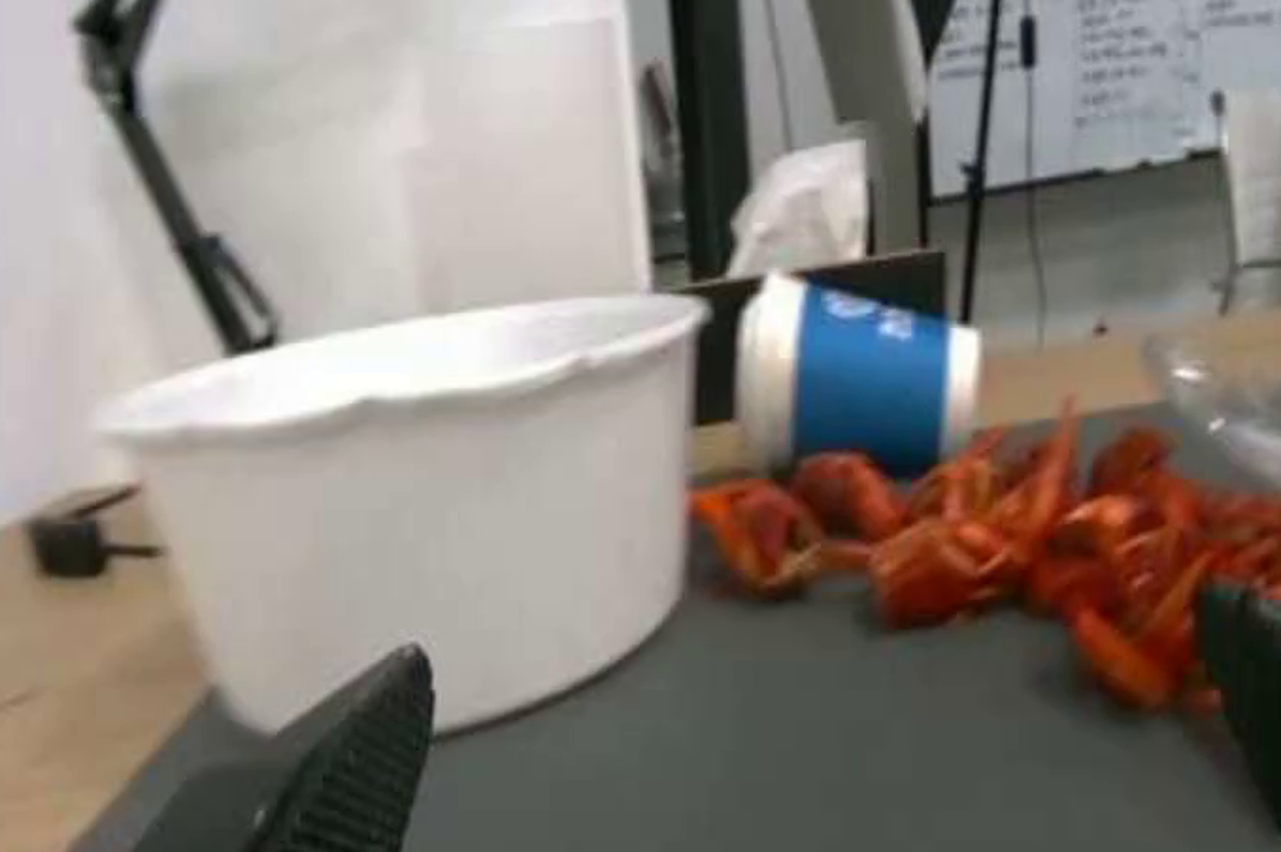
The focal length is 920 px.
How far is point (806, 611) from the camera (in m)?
0.370
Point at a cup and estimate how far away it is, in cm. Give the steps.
Position in the image: (840, 372)
Endpoints: (738, 369), (976, 382)
Size in pixels = sqrt((976 - 738)^2 + (382 - 369)^2) = 238 px
Physical size: about 12.7 cm
Depth = focal length * physical size / size in pixels = 920 * 12.7 / 238 = 49.1 cm
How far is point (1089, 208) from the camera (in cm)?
267.9
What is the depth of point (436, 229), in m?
0.739
